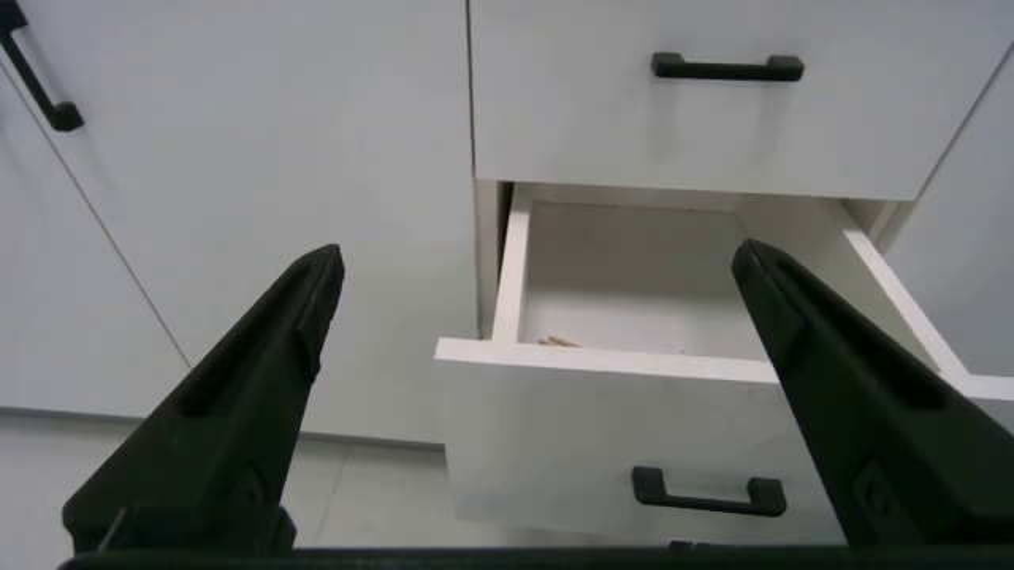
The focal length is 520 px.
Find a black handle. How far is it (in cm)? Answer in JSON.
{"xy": [60, 113], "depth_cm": 42.1}
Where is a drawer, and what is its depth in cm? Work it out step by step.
Position in the image: (843, 133)
Opposite edges: (474, 99), (975, 99)
Span in the image = 975 - 474 = 501 px
Real span ≈ 36.9 cm
Depth = focal length × real span / span in the image = 520 × 36.9 / 501 = 38.3 cm
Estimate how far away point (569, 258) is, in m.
0.623
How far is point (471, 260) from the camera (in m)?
0.494
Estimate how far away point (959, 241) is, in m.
0.453
